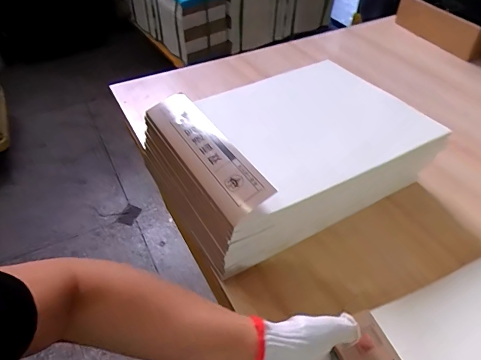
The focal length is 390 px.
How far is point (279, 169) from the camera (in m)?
0.551
